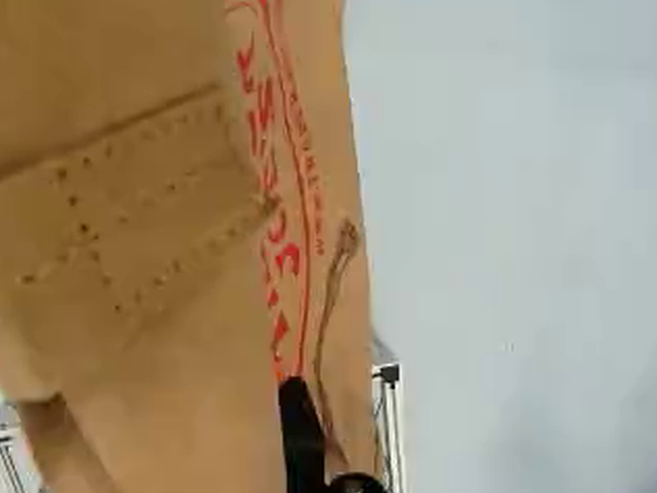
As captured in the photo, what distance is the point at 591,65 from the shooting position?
3.954 feet

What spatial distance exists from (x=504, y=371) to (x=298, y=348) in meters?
1.273

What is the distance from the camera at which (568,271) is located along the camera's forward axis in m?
1.339

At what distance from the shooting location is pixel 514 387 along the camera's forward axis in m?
1.405

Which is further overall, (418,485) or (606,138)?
(418,485)

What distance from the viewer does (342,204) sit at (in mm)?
297

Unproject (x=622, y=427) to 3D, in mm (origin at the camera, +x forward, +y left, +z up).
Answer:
(1516, -806, -510)

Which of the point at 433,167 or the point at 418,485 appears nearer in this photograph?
the point at 433,167

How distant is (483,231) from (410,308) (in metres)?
0.246

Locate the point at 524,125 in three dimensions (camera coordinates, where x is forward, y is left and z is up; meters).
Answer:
(1.209, -0.422, 0.261)

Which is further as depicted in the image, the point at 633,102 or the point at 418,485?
the point at 418,485

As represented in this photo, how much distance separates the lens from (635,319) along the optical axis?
55.83 inches

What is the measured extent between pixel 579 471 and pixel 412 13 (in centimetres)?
132.2

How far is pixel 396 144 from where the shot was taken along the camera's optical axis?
1.158 meters

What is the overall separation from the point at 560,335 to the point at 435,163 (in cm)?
58.0

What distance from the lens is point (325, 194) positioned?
0.274 meters

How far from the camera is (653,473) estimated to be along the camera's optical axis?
1588mm

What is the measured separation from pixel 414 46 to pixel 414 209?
34.5 cm

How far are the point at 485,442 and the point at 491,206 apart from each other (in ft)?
2.169

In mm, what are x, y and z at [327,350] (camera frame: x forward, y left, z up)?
(264, 1, -56)

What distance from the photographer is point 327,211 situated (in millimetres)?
276
